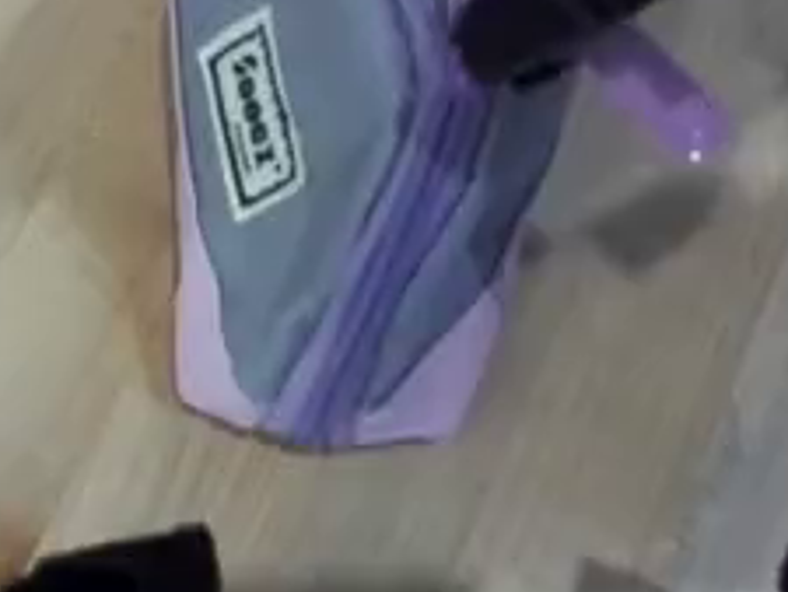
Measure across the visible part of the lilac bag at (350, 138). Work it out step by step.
True size ≈ 8.2 cm
Opposite edges: (176, 138), (555, 138)
Size in the image = 555 - 176 = 379 px
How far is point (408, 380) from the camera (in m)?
0.285
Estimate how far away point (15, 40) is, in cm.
32.3
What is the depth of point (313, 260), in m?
0.251
